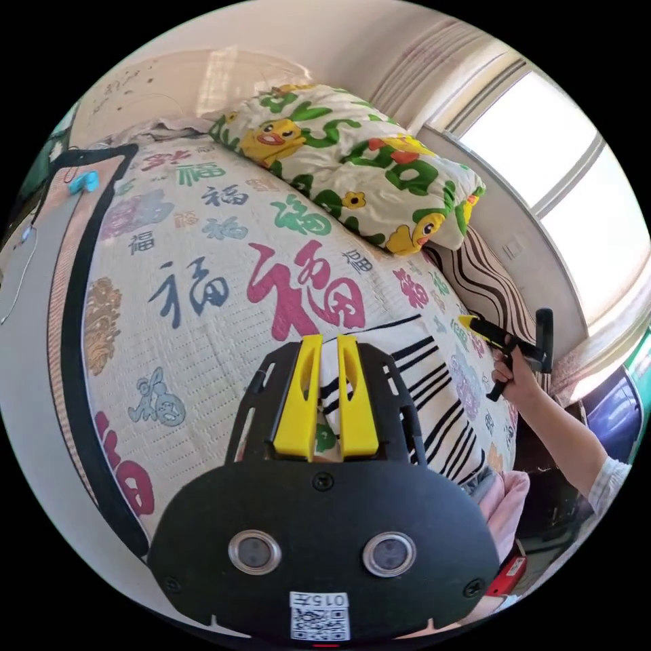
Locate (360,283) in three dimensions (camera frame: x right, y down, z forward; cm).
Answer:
(9.0, -13.3, 51.1)

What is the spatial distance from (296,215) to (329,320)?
376 millimetres

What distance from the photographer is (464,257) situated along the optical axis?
0.796 meters

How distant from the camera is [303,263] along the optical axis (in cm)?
45.2

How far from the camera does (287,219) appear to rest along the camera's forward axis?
1.663 feet

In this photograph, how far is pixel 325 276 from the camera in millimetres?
464

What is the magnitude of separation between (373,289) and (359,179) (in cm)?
42.2

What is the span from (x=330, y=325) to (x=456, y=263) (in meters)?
0.857

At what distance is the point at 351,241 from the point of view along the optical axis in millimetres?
587

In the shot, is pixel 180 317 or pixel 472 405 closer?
pixel 180 317

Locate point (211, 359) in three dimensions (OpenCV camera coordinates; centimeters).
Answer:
(-19.3, 4.6, 27.7)

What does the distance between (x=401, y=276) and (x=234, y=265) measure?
54.2 cm

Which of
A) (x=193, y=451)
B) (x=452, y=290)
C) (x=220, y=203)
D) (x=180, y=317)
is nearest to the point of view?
(x=193, y=451)

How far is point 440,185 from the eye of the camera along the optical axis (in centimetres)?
48.1

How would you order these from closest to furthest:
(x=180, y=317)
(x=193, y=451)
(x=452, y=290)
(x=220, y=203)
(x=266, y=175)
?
(x=193, y=451) → (x=180, y=317) → (x=220, y=203) → (x=266, y=175) → (x=452, y=290)

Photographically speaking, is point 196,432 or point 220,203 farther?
point 220,203

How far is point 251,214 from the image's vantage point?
1.495 ft

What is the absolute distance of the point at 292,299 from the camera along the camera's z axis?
1.290 feet

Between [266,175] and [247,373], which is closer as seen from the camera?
[247,373]

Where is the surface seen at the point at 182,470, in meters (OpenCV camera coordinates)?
(-0.216, 0.206, 0.184)

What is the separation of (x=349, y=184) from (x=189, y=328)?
66.0 centimetres

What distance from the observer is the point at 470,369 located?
0.616 meters

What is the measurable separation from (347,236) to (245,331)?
1.547 feet
